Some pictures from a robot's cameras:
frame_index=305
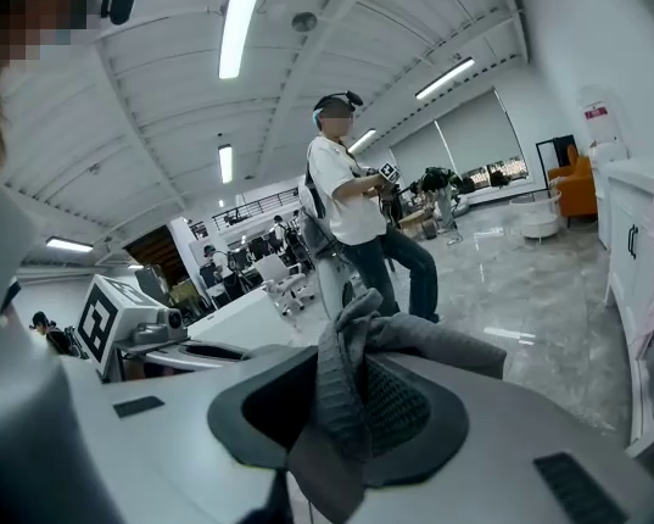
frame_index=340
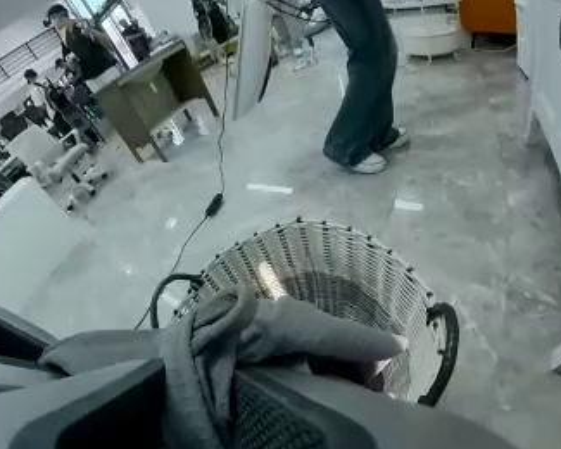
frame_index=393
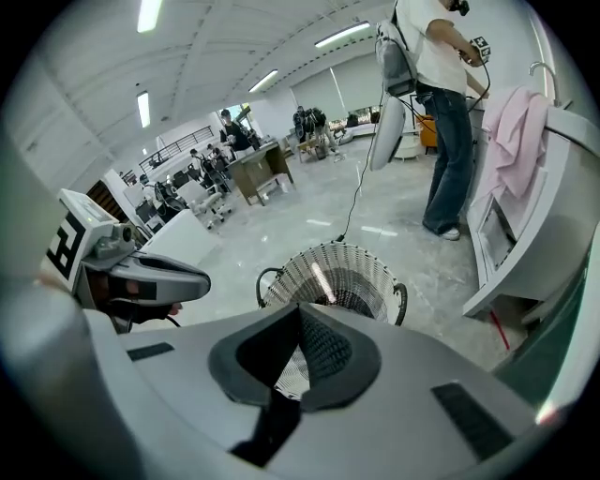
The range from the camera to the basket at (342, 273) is 0.56 meters.
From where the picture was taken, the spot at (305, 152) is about 3.65 meters away.
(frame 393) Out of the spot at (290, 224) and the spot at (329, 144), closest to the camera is the spot at (290, 224).
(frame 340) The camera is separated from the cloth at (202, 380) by 0.08 meters.
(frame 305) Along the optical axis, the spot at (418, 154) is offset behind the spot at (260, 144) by 1.15 meters.
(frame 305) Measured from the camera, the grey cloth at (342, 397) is 0.08 meters away.
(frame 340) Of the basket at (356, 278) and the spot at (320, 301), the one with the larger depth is the spot at (320, 301).
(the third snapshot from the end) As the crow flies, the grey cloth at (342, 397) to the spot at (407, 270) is 2.39 meters.
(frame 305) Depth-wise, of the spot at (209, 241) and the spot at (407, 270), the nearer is the spot at (407, 270).
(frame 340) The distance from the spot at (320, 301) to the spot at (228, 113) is 2.06 meters.
